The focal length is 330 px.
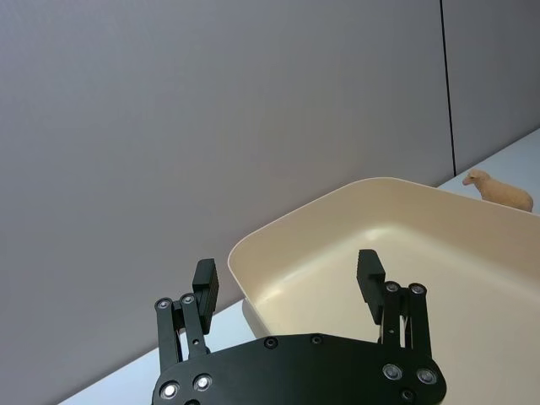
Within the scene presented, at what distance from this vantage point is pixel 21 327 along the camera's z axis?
309mm

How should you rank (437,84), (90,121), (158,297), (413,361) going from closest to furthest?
(413,361), (90,121), (158,297), (437,84)

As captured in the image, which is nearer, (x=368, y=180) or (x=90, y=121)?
(x=90, y=121)

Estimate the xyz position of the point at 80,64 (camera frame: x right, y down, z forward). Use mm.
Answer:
(-164, -115, 284)

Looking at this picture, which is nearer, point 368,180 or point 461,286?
point 461,286

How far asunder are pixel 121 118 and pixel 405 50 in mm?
366

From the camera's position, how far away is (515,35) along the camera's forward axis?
528 mm

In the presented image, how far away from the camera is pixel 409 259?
39.4 cm

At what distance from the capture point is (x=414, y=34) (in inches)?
17.34

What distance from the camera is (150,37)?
0.30m

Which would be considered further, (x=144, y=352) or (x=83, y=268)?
(x=144, y=352)

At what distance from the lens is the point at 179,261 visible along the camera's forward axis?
0.37 metres

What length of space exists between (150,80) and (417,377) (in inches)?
12.23

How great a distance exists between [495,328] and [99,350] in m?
0.39

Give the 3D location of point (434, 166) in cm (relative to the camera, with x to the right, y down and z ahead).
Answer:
(26.0, -4.9, 52.6)

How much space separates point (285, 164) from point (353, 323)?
19.3cm

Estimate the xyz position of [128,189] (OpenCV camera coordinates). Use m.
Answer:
(-0.141, -0.008, 0.327)

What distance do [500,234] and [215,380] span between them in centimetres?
32.3

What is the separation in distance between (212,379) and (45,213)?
265 millimetres

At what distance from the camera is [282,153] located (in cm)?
39.7

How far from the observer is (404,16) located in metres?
0.43

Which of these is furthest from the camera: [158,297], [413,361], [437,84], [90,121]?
[437,84]

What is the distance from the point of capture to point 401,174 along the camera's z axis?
0.50 metres
